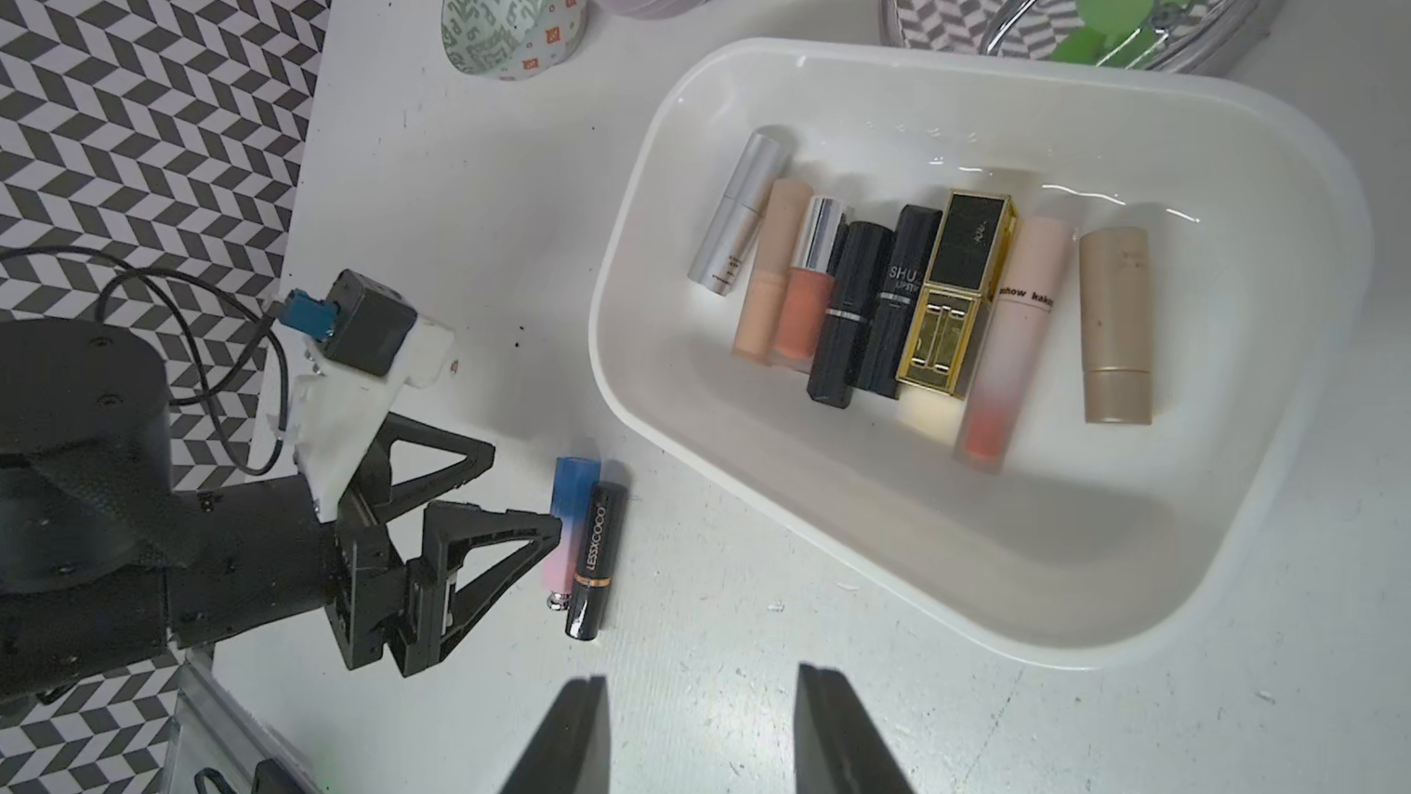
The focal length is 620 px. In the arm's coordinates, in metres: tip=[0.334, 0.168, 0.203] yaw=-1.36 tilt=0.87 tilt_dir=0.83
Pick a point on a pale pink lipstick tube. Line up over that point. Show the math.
Pale pink lipstick tube: pixel (1046, 236)
Going straight down, the gripper lands at: (906, 590)
Error right in the picture ≈ 0.047 m
Error up in the picture ≈ 0.115 m
Picture right, in the arm's axes = (cos(yaw), sin(yaw)) = (cos(-1.36), sin(-1.36)) = (0.209, -0.978)
Picture up, in the arm's axes = (-sin(yaw), cos(yaw)) = (0.978, 0.209)
Move = error right × picture right + error up × picture up = 0.047 × (0.209, -0.978) + 0.115 × (0.978, 0.209) = (0.122, -0.022) m
Goal = tip + move = (0.334, 0.168) + (0.122, -0.022) = (0.456, 0.146) m
Length of the move = √(0.122² + (-0.022)²) = 0.124 m
Lined up to begin with (within 0.02 m)? 0.124 ≥ 0.02, so no
